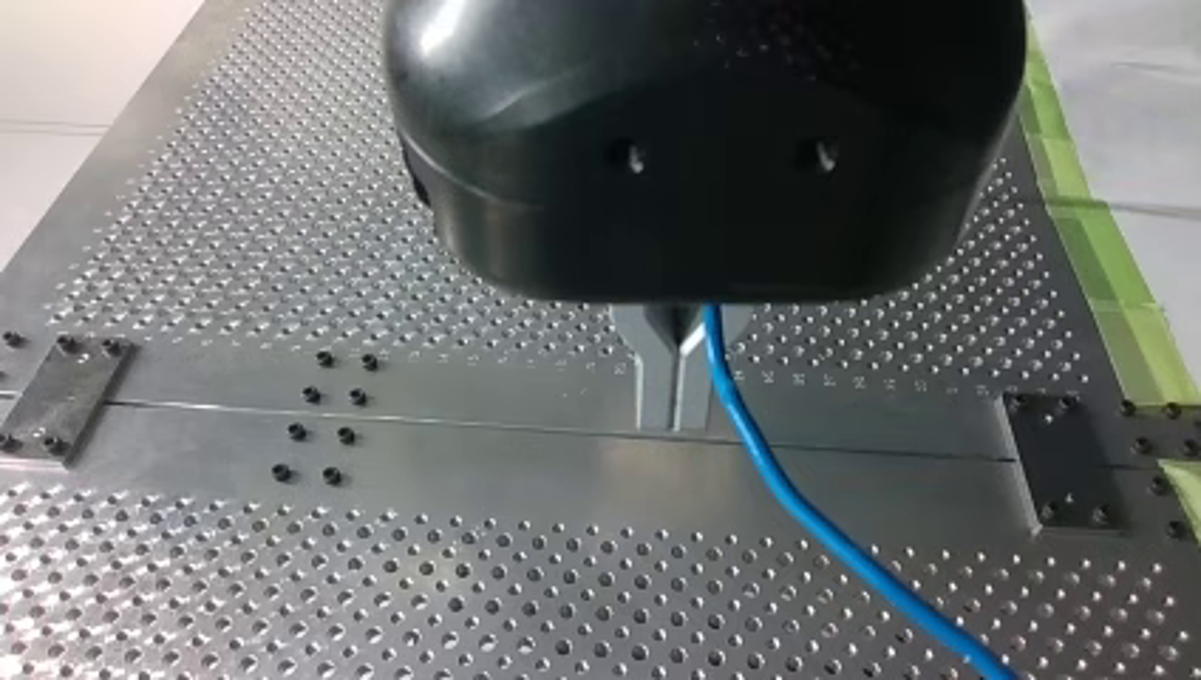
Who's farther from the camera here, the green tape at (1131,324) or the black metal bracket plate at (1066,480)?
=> the green tape
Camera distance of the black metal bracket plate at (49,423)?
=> 53.1 cm
